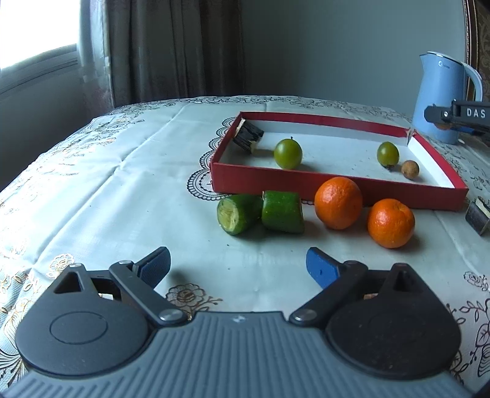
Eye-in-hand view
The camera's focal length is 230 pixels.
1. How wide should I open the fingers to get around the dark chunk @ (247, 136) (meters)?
Somewhere near 0.031 m.
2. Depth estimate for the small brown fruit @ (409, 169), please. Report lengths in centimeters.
The depth is 23.6 cm.
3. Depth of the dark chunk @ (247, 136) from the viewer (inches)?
Depth: 11.0 in.
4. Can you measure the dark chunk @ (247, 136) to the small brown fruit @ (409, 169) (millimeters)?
Straight line: 221 mm.
